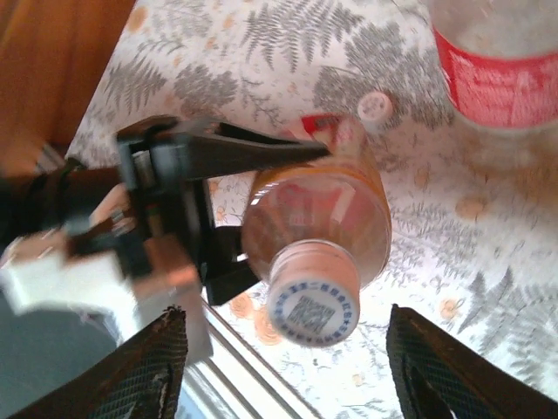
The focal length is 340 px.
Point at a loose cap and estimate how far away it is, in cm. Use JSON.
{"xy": [375, 107], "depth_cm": 30.4}
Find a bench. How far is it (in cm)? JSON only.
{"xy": [261, 51], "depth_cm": 40.3}
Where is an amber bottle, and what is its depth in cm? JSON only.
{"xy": [353, 205], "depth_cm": 13.4}
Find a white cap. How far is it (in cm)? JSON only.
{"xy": [312, 305], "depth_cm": 10.3}
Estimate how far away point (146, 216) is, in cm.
15.8
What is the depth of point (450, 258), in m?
0.26
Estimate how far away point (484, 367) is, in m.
0.06
